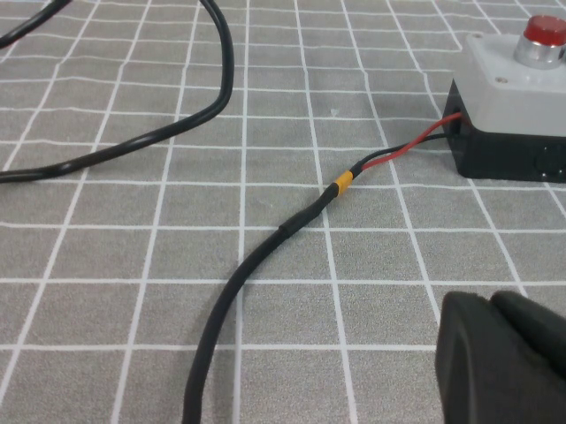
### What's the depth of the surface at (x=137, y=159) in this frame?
About 13.8 in from the camera.

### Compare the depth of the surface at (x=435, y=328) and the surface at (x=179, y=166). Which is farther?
The surface at (x=179, y=166) is more distant.

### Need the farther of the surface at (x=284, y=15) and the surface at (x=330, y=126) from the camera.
I'd go with the surface at (x=284, y=15).

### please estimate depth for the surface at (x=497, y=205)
I'd say 12.9 in.

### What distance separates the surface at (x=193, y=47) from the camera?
18.5 in.

